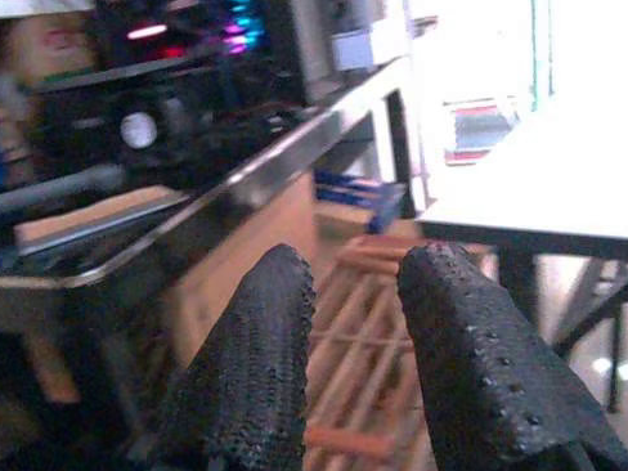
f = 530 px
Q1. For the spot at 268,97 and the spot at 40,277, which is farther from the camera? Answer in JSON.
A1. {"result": "spot at 268,97"}

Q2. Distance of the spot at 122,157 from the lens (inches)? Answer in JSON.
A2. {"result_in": 29.9}

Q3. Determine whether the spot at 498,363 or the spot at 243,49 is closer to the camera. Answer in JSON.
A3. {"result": "spot at 498,363"}

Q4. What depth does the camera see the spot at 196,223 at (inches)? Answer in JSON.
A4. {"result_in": 22.9}

